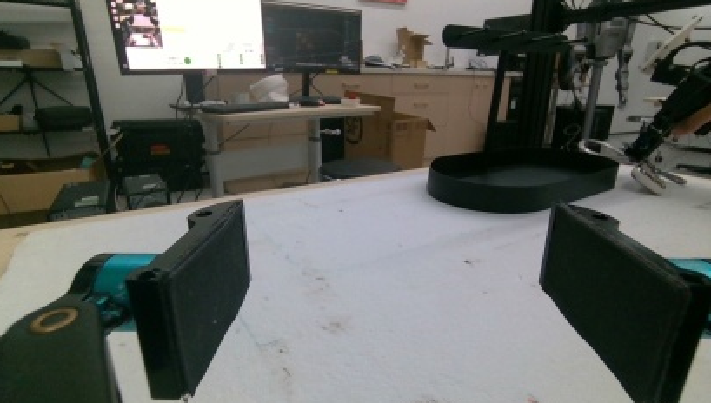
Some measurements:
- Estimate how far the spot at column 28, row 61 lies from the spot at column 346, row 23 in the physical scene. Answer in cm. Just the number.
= 176.3
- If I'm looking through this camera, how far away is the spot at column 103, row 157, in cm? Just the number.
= 195.1
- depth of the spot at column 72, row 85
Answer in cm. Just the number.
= 226.6
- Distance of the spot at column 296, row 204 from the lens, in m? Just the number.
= 0.476
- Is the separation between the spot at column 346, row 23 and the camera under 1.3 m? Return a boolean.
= false
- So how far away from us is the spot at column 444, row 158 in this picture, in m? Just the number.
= 0.560
